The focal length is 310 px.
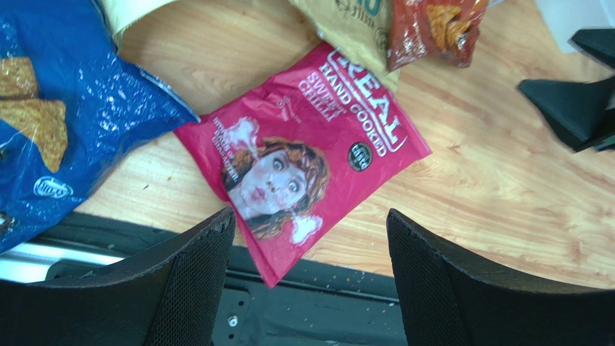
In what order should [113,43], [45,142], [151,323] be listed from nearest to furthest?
[151,323]
[113,43]
[45,142]

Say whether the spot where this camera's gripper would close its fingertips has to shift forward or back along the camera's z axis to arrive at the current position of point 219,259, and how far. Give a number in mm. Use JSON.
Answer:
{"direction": "back", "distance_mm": 24}

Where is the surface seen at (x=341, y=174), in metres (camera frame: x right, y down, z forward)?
(0.032, -0.002, 0.338)

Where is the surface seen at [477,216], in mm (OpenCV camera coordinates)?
(258, 64, 483)

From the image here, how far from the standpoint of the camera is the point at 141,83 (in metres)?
0.25

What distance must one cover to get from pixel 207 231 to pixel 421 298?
77 millimetres

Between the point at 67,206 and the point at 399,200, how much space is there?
37.9cm

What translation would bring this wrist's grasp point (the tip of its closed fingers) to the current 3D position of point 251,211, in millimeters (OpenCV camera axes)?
(-60, 16, 163)

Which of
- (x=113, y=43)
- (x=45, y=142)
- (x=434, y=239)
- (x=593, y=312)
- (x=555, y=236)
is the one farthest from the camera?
(x=555, y=236)

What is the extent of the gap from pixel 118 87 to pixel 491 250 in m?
0.55

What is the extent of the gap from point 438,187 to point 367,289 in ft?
0.59

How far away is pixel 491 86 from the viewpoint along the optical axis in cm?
46.8

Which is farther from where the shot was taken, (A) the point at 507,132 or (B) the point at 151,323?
(A) the point at 507,132

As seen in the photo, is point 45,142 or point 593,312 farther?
point 45,142

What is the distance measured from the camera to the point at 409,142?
39.1 centimetres

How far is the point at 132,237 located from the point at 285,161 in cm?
18.2

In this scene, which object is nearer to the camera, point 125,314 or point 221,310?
point 125,314

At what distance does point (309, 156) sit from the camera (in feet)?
1.06

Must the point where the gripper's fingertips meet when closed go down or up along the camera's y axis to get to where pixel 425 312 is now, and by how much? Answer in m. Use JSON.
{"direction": "down", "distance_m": 0.024}

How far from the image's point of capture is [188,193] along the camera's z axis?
13.41 inches

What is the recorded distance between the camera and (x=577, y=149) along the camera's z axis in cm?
29.9

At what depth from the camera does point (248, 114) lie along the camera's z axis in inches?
12.28

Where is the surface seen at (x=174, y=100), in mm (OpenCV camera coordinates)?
(-120, -66, 271)

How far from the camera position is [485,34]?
45.3cm

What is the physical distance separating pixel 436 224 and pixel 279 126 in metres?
0.28

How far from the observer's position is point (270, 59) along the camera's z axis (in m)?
0.35

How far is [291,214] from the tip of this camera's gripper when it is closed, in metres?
0.17
